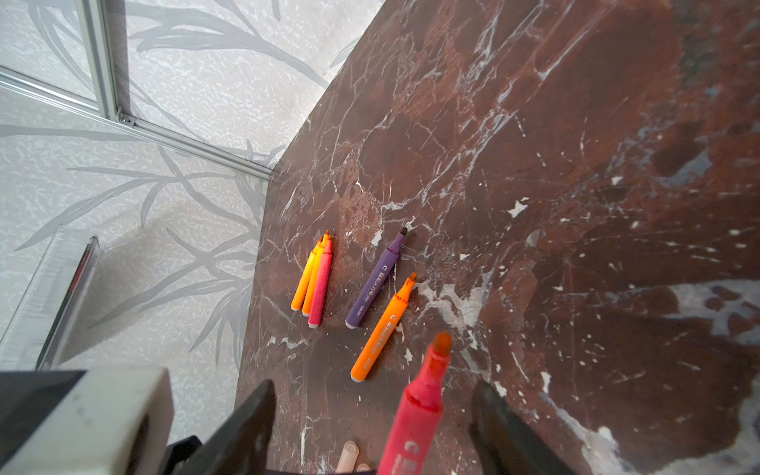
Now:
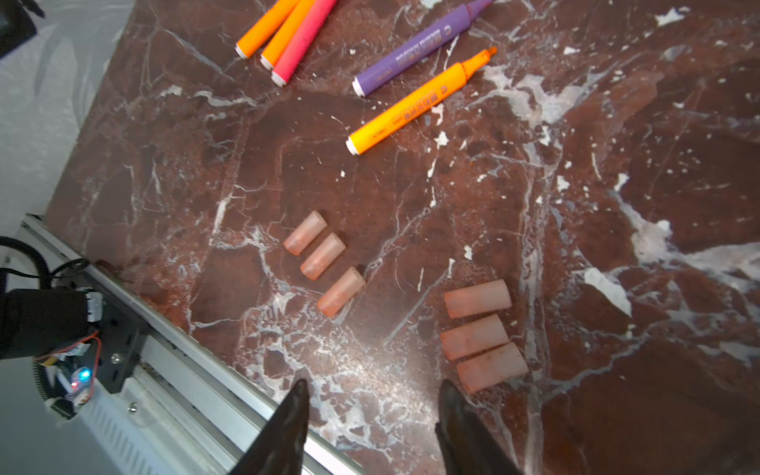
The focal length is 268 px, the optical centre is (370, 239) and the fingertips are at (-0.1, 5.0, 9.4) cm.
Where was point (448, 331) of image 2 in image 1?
out of view
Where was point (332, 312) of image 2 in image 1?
out of view
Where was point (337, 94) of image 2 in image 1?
[344, 326]
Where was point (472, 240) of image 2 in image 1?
[454, 464]
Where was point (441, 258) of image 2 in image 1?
out of view
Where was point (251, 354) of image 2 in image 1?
out of view
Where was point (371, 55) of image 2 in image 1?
[355, 290]
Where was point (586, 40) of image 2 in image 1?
[471, 245]
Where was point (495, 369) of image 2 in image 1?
out of view
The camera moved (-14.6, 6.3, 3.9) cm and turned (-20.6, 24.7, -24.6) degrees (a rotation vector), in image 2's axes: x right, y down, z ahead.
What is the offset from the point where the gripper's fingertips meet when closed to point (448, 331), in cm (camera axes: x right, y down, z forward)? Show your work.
Match in image 1: out of view, so can't triangulate
Estimated depth ≈ 16.5 cm
Right of the camera ≈ 4.8 cm
Down from the camera ≈ 5.3 cm
Offset = (right, down, depth) - fingertips = (4.8, 5.3, 16.5) - (-0.1, 5.0, 9.4) = (4.9, 0.3, 7.1) cm
Is that point where the fingertips would close? no
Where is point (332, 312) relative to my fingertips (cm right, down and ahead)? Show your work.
Match in image 1: out of view, so can't triangulate
Estimated depth ≈ 19.6 cm
Right of the camera ≈ -2.7 cm
Down from the camera ≈ 5.0 cm
Offset = (right, down, depth) - fingertips = (-2.7, 5.0, 19.6) - (-0.1, 5.0, 9.4) = (-2.6, 0.0, 10.2) cm
Is that point where the fingertips would close? no
